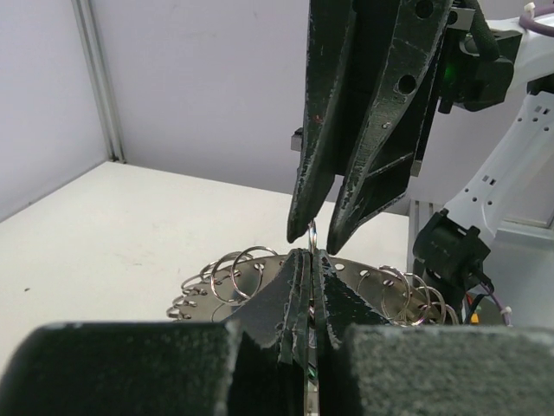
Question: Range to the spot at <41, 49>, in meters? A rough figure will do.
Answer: Approximately 0.73 meters.

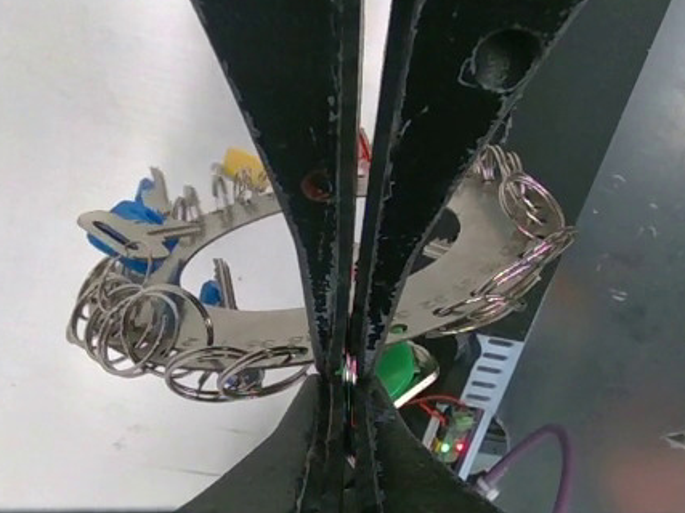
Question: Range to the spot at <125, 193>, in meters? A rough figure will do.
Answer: Approximately 0.41 meters.

